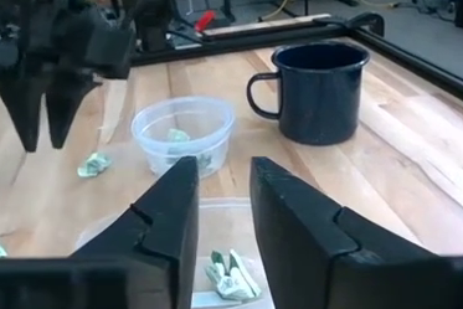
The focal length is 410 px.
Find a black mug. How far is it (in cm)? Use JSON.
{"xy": [318, 75], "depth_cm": 39.9}
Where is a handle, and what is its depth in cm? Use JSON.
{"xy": [263, 76], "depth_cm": 45.6}
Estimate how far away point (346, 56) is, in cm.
44.5
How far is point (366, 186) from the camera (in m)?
0.367
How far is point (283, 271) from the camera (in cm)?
8.1
